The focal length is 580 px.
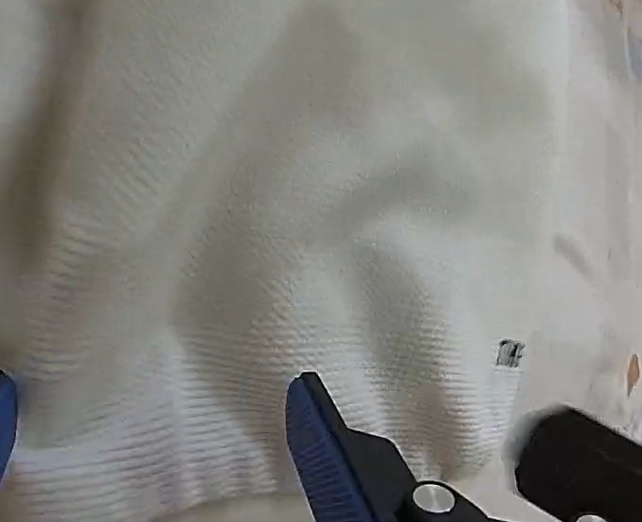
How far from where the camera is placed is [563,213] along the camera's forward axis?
44.3cm

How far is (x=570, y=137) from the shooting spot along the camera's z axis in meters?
0.46

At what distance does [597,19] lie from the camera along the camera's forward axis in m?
0.53

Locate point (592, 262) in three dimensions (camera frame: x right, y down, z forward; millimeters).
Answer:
(249, 4, 484)

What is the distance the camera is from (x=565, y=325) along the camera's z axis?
0.45 meters

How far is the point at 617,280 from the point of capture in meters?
0.53

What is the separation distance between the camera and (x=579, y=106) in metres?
0.47

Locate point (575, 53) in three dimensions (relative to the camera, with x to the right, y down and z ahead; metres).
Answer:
(0.245, -0.179, 0.475)

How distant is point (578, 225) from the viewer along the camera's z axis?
0.46m

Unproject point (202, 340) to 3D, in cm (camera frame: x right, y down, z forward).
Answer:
(-3.5, 2.4, 16.9)

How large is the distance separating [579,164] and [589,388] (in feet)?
0.66

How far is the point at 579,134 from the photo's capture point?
469 mm

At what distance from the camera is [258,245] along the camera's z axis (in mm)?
174

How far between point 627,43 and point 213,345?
0.66 meters
